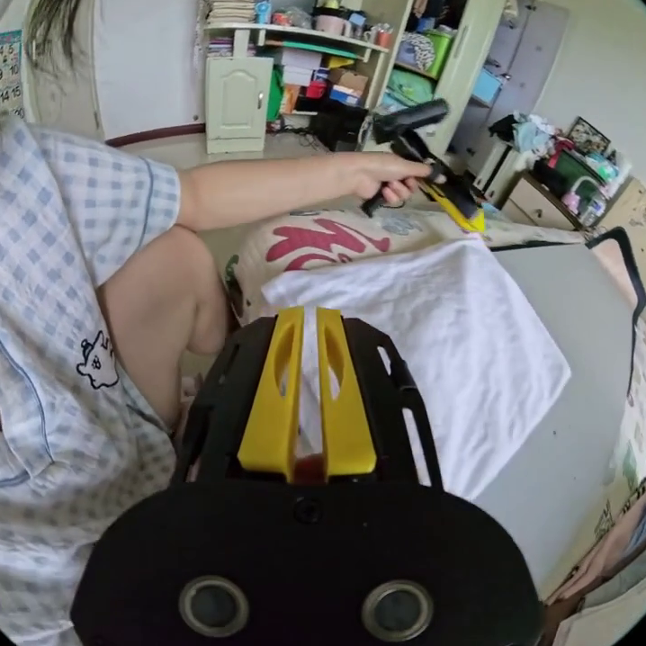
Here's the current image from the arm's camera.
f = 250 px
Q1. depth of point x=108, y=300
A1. 7.7 inches.

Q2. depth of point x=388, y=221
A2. 15.7 inches.

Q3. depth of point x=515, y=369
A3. 10.9 inches.

